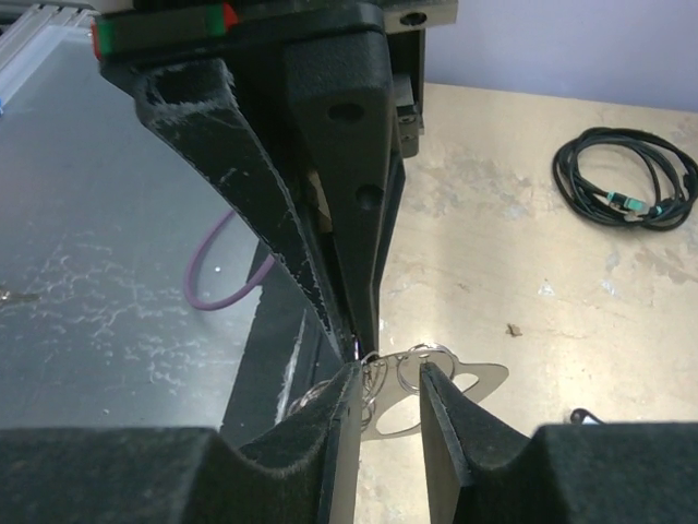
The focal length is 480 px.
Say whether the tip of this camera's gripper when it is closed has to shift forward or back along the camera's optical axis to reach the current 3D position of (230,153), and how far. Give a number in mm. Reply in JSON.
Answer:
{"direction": "back", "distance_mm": 32}

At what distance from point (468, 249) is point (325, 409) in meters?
0.449

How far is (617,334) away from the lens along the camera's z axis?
45.2 centimetres

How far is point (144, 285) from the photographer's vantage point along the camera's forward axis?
50.0cm

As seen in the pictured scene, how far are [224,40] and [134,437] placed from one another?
0.086 metres

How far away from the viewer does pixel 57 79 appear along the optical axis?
0.697 meters

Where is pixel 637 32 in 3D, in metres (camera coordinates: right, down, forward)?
(0.387, -0.310, 0.599)

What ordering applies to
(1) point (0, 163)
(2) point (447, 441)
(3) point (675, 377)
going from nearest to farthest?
(2) point (447, 441)
(3) point (675, 377)
(1) point (0, 163)

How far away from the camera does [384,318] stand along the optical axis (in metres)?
0.474

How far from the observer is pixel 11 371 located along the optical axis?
452mm

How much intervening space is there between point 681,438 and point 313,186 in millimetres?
116

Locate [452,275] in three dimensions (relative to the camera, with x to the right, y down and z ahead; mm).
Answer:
(111, 15, 499)

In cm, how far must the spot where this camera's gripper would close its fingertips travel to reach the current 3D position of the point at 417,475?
28.9

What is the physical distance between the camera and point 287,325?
0.467 metres

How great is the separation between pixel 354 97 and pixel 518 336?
40.9cm

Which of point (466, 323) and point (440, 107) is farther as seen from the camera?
point (440, 107)

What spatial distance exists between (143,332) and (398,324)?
0.801ft

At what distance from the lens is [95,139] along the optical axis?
625 mm

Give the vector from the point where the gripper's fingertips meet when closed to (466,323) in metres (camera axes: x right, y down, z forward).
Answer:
(0.104, 0.034, 0.319)

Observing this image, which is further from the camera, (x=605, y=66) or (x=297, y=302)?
(x=605, y=66)

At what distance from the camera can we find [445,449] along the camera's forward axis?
0.260 ft

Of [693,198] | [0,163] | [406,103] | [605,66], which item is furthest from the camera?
[605,66]

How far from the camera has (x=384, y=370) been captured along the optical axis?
0.182 meters

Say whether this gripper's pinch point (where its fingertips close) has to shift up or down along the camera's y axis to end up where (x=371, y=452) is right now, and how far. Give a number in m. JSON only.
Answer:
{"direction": "down", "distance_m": 0.134}

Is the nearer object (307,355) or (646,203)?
(307,355)

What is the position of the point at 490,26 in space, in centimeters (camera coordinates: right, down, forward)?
(19.4, -32.3, 63.5)

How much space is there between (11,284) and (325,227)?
1.595ft
